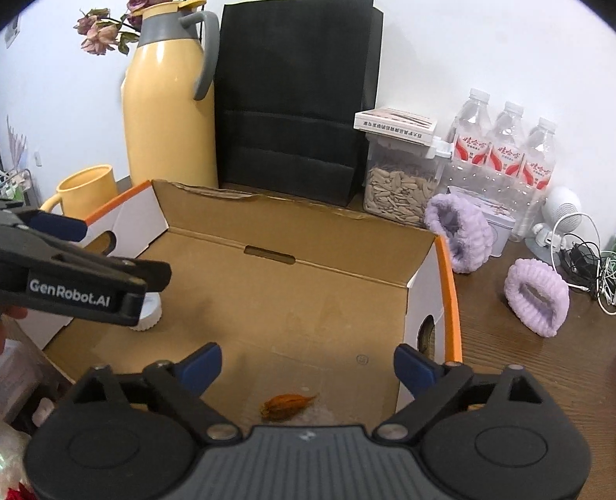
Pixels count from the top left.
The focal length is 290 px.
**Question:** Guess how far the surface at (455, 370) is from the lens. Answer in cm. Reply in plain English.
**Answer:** The z-distance from the camera to the surface at (455, 370) is 8.0 centimetres.

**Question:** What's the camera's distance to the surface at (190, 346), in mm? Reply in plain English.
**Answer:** Seen from the camera, the surface at (190, 346) lies at a depth of 207 millimetres.

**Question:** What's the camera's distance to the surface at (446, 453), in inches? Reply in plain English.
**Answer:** In this image, the depth of the surface at (446, 453) is roughly 1.7 inches.

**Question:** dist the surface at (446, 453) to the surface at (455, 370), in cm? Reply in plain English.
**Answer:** A string stretched from the surface at (446, 453) to the surface at (455, 370) would measure 4.3 centimetres.

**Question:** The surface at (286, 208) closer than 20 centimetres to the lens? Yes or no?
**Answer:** no

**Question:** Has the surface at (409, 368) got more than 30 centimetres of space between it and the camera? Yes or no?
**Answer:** no

